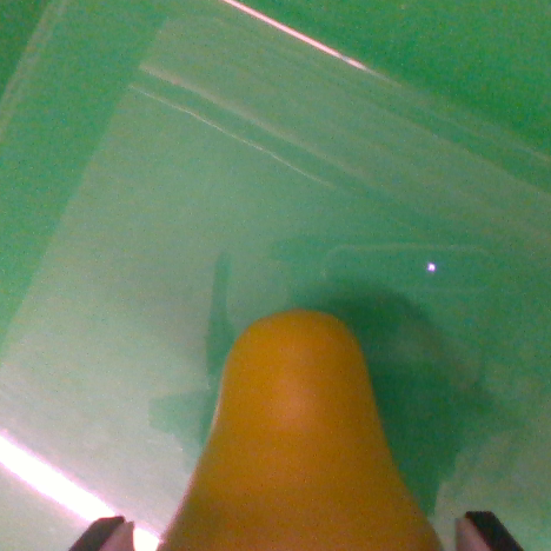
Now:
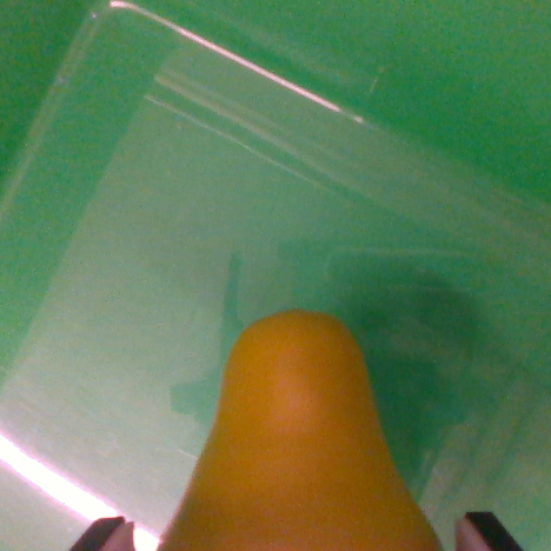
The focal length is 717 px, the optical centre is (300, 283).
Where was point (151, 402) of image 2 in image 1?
[143, 386]
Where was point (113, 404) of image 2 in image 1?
[101, 389]
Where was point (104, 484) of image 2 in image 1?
[91, 477]
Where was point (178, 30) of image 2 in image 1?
out of view
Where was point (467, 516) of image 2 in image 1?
on the gripper
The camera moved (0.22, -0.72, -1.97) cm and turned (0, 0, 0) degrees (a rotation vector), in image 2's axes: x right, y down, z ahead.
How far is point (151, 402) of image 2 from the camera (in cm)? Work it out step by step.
Match in image 1: (143, 386)
Lens distortion: small
Without the rotation = (143, 386) rotated by (0, 0, 0) degrees = (143, 386)
Parallax in y = 386 − 402 = -16 px
Pixels from centre = 386 − 283 = 103 px
Depth = (focal length × move down − pixels from centre × move ahead) ÷ parallax = (717 × (-0.72) − 103 × (-1.97)) ÷ (-16) = (-516.24 − (-202.91)) ÷ (-16) = -313.33 ÷ (-16) = 19.6 cm
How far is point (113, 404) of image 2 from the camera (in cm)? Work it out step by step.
Match in image 1: (101, 389)
Lens distortion: small
Without the rotation = (101, 389) rotated by (0, 0, 0) degrees = (101, 389)
Parallax in y = 389 − 404 = -15 px
Pixels from centre = 389 − 283 = 106 px
Depth = (focal length × move down − pixels from centre × move ahead) ÷ parallax = (717 × (-0.72) − 106 × (-1.97)) ÷ (-15) = (-516.24 − (-208.82)) ÷ (-15) = -307.42 ÷ (-15) = 20.5 cm
